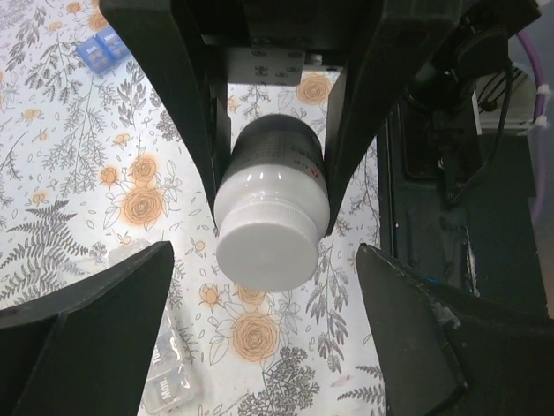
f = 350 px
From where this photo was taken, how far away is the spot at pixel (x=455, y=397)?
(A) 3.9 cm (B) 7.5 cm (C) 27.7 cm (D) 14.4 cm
B

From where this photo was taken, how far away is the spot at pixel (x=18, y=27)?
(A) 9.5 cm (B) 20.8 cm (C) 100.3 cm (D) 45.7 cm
D

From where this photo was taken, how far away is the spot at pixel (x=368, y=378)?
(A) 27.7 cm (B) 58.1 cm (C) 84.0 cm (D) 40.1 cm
A

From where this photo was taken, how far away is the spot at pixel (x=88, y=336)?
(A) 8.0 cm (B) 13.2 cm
A

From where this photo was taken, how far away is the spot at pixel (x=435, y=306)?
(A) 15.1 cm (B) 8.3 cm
B

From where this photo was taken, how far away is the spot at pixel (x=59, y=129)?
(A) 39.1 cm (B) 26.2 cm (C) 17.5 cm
A

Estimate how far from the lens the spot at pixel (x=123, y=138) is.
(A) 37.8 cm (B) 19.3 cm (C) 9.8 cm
A

